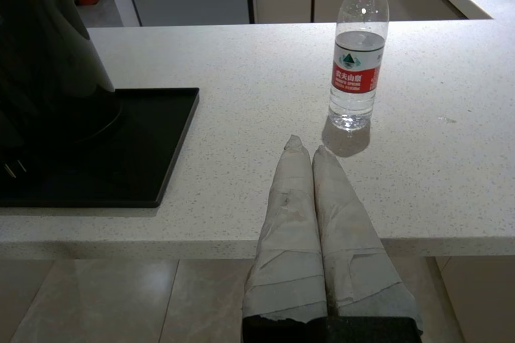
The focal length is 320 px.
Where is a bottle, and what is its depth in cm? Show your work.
Pixel: (362, 19)
Edges: (333, 60), (380, 67)
Size in pixels = √((380 − 333)² + (67 − 60)²) = 48 px
Real size ≈ 5.7 cm
Distance from the camera = focal length × real size ÷ size in pixels = 320 × 5.7 ÷ 48 = 38.0 cm
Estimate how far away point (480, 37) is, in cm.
67.2
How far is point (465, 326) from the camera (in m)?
1.013
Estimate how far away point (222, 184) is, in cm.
39.2
